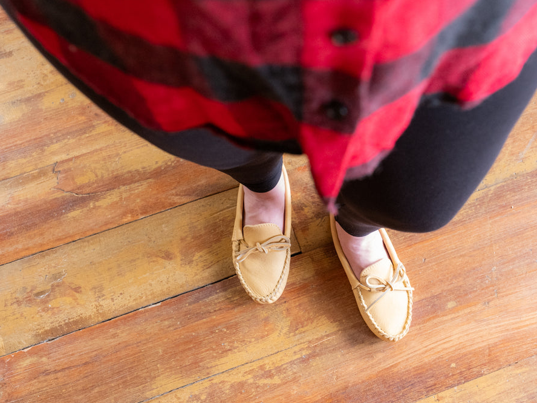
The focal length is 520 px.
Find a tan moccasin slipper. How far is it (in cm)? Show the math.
Location: (262, 252)
Edge pixels: (260, 302), (283, 165)
Span in pixels = √((283 − 260)² + (302 − 165)²) = 139 px
Physical span ≈ 22.2 cm
Depth = focal length × physical span ÷ span in pixels = 520 × 22.2 ÷ 139 = 83.1 cm
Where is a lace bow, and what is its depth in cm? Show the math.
Location: (386, 284)
Edge pixels: (355, 287), (408, 278)
Span in pixels = √((408 − 355)² + (287 − 278)²) = 54 px
Physical span ≈ 8.4 cm
Depth = focal length × physical span ÷ span in pixels = 520 × 8.4 ÷ 54 = 80.9 cm
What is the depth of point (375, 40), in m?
0.355
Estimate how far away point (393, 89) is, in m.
0.381
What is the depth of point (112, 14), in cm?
37.4
